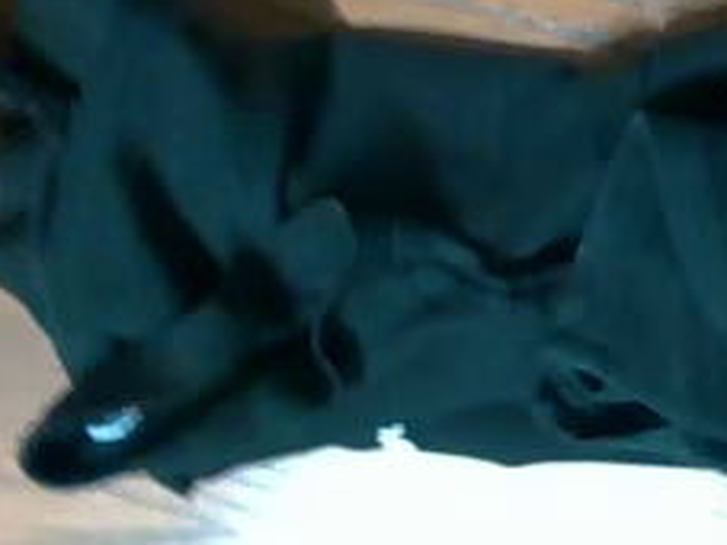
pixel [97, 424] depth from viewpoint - 375mm
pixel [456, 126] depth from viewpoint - 346mm
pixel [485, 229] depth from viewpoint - 344mm
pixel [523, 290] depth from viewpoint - 338mm
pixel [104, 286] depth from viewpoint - 378mm
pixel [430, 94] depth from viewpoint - 347mm
